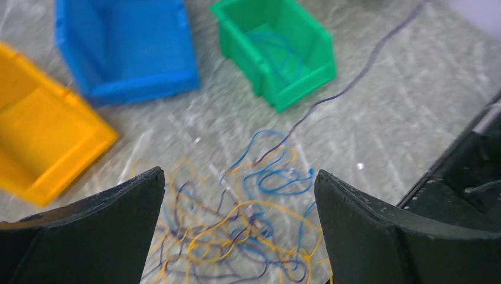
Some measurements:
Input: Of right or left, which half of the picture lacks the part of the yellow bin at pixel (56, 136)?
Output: right
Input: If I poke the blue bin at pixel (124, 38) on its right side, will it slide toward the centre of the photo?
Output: no
